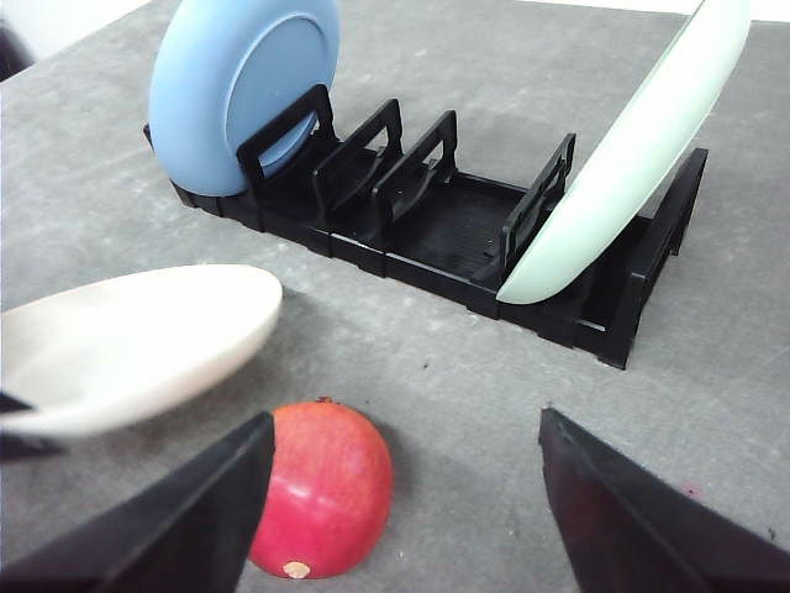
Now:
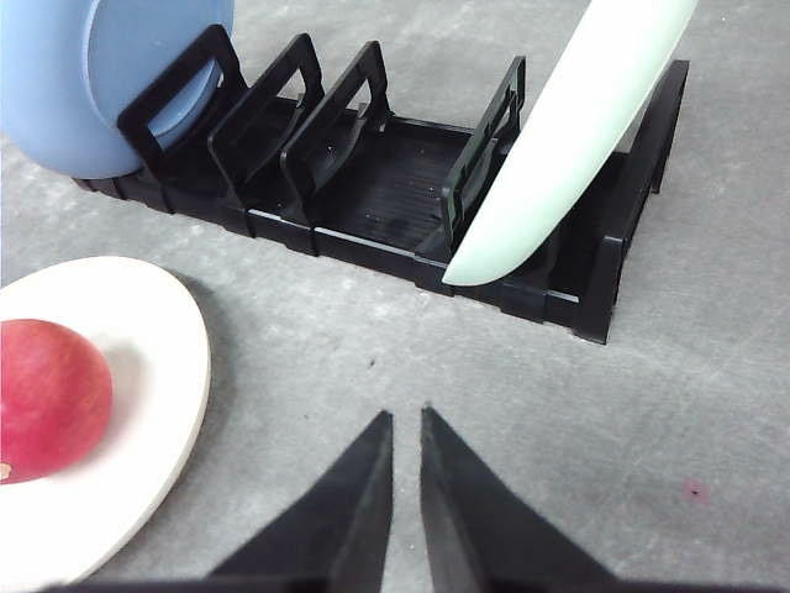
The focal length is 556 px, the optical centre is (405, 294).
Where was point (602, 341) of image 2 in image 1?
[622, 367]
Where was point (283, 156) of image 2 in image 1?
[374, 191]
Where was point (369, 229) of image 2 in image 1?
[430, 259]
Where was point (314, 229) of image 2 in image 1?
[385, 253]
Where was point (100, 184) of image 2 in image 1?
[203, 202]
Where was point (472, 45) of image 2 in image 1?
[526, 122]
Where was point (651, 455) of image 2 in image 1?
[656, 459]
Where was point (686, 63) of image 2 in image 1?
[706, 151]
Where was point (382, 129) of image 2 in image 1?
[447, 181]
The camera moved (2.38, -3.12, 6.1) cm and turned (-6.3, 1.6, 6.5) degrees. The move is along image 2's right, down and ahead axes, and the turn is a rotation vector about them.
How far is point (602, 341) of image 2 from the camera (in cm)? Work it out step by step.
In image 1: (622, 367)
Lens distortion: small
Without the rotation = (622, 367) rotated by (6.3, -1.6, -6.5) degrees = (606, 281)
Disparity in y = 281 − 341 = -60 px
Pixels from centre = 281 − 294 = -13 px
Depth = (focal length × move down − pixels from centre × move ahead) ÷ disparity = (556 × (-3.12) − (-13) × 6.1) ÷ (-60) = (-1734.72 − (-79.3)) ÷ (-60) = -1655.42 ÷ (-60) = 27.6 cm
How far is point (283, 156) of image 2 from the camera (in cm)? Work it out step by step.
In image 1: (374, 191)
Lens distortion: small
Without the rotation = (374, 191) rotated by (6.3, -1.6, -6.5) degrees = (342, 131)
Disparity in x = 342 − 283 = 59 px
Pixels from centre = 342 − 405 = -63 px
Depth = (focal length × move right − pixels from centre × move ahead) ÷ disparity = (556 × 2.38 − (-63) × 6.1) ÷ 59 = (1323.28 − (-384.3)) ÷ 59 = 1707.58 ÷ 59 = 28.9 cm
